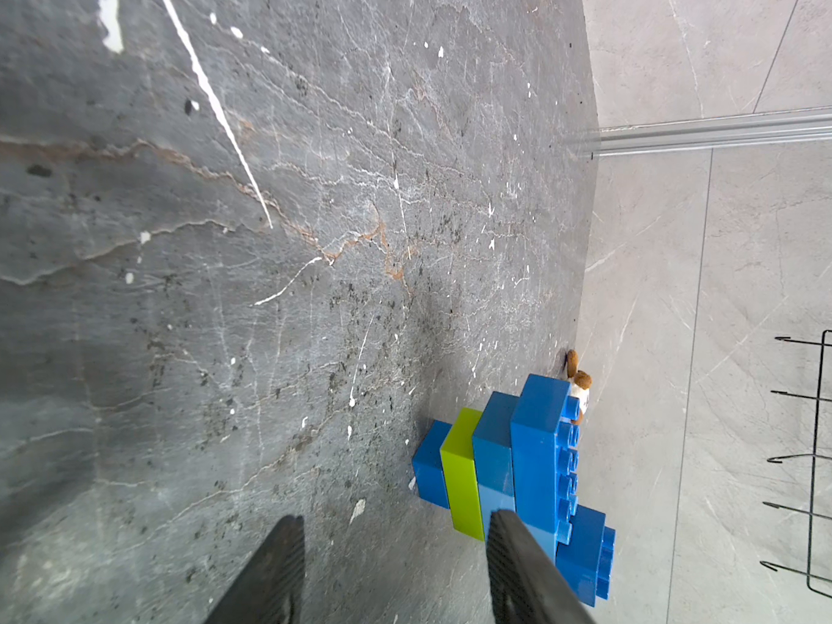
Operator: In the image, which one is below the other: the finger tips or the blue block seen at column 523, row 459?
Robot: the finger tips
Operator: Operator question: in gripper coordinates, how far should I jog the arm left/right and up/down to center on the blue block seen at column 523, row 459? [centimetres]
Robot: 5.7 centimetres right, 5.2 centimetres down
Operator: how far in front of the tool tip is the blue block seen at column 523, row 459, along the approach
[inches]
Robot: about 2.9 inches
